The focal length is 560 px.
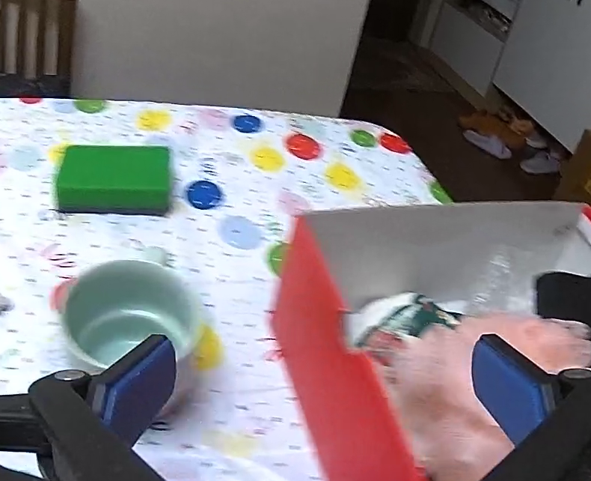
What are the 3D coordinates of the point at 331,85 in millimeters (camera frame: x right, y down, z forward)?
(91, -402, 1426)

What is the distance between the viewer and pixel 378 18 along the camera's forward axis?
9.598ft

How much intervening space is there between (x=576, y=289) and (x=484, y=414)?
0.144m

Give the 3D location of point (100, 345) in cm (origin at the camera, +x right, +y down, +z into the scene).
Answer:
(-12.7, 6.9, 34.6)

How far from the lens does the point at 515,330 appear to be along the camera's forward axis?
286mm

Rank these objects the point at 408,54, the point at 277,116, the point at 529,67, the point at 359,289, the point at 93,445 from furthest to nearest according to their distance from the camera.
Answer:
the point at 408,54
the point at 529,67
the point at 277,116
the point at 359,289
the point at 93,445

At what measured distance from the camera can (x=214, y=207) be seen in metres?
0.504

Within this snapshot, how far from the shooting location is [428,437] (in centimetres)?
27.4

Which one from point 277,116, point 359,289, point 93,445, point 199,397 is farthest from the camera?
point 277,116

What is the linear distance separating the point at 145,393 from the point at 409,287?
1.101 ft

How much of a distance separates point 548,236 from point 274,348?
0.249m

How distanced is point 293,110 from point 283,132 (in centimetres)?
84.2

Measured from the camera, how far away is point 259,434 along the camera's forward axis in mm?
340

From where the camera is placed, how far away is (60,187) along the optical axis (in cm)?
44.1

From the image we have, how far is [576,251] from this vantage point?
0.448m

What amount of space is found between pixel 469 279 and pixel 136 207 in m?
0.286

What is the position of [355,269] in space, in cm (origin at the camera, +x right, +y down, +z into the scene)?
(4.3, 2.1, 39.8)

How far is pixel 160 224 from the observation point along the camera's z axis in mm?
472

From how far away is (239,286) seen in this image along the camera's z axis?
436 mm

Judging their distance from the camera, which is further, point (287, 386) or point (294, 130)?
point (294, 130)

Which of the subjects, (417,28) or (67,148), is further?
(417,28)

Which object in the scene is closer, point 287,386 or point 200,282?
point 287,386

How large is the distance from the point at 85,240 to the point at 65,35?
2.538ft
